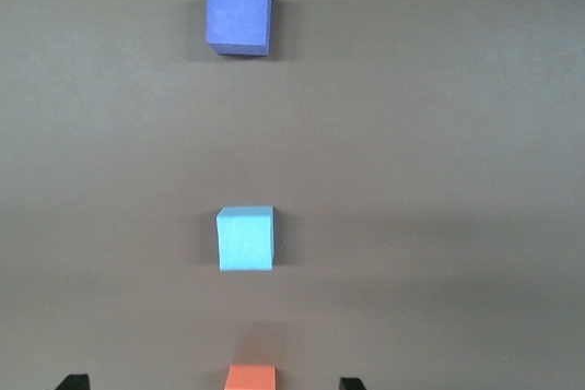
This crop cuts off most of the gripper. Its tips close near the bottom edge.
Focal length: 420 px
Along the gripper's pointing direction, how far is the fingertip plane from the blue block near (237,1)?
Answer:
Still 27.7 cm.
